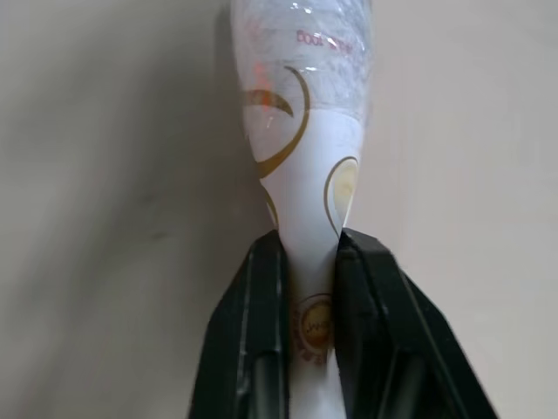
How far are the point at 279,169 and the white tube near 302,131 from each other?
~10 millimetres.

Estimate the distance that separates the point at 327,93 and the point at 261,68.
~17 millimetres.

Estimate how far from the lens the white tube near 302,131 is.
~79 millimetres.

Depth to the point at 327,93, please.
~82 millimetres.

